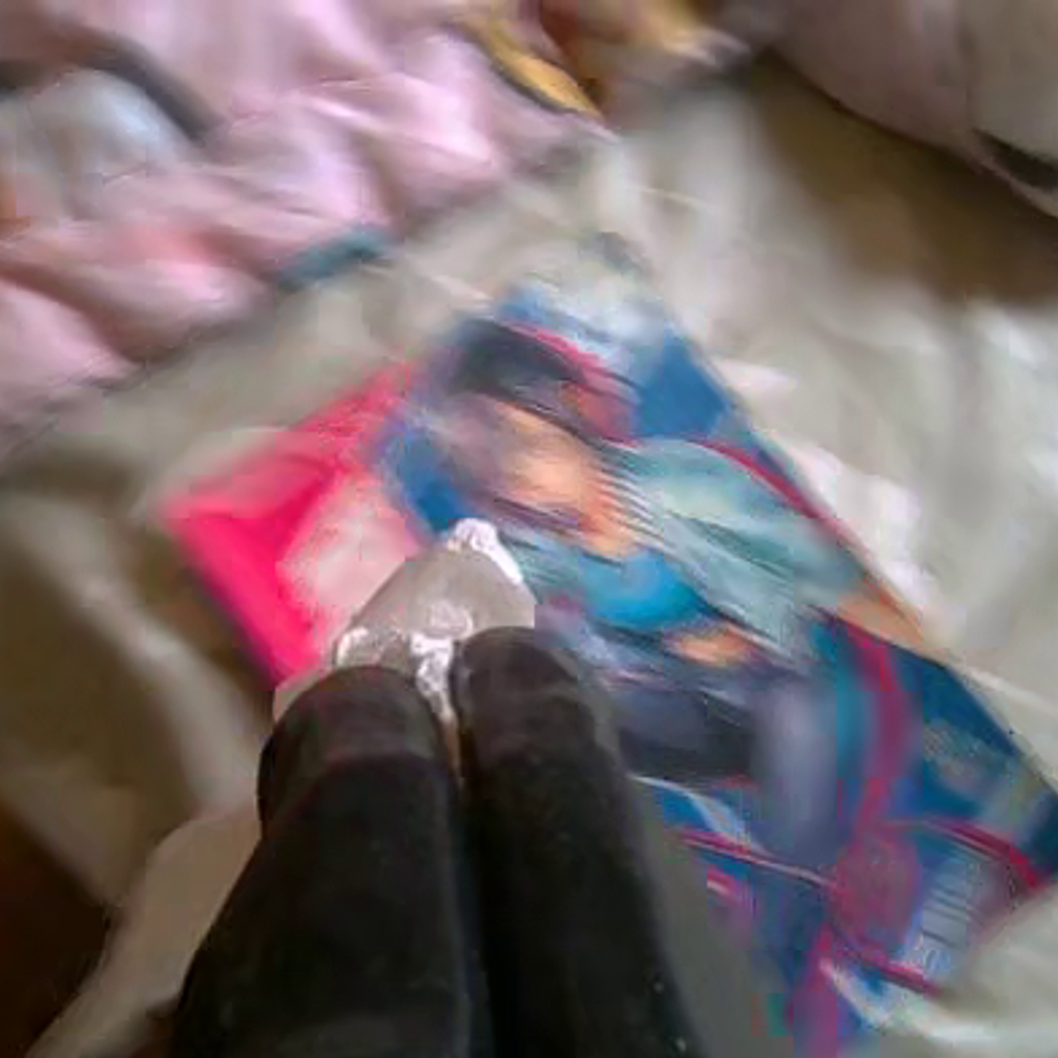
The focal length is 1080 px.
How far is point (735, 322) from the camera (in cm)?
32.9
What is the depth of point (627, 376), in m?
0.30
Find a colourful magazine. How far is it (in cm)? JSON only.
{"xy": [865, 821], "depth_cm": 28.4}
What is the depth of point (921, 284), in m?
0.34
